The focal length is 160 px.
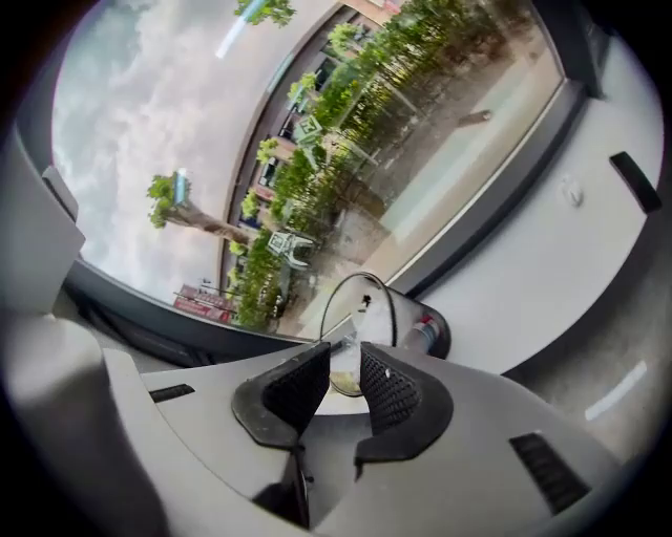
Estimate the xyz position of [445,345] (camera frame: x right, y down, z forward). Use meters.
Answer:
(0.222, 0.167, 0.283)

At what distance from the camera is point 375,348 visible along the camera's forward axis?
0.094 m

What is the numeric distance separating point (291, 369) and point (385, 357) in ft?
0.172

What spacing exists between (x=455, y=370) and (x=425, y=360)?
0.017m

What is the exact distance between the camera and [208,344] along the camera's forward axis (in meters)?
0.447

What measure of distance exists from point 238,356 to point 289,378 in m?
0.628

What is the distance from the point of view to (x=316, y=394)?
8.7cm

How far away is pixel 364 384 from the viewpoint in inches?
3.67

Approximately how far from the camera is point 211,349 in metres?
0.445

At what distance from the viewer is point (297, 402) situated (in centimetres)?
7.0

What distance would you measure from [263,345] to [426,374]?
67.6 centimetres

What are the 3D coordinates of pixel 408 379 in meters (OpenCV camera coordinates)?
(0.031, 0.051, 0.061)

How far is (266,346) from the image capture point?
57.4 centimetres

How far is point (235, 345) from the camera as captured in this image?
50.7cm

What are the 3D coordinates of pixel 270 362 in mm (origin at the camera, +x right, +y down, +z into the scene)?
(-37, 50, 72)

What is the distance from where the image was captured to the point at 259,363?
70 millimetres
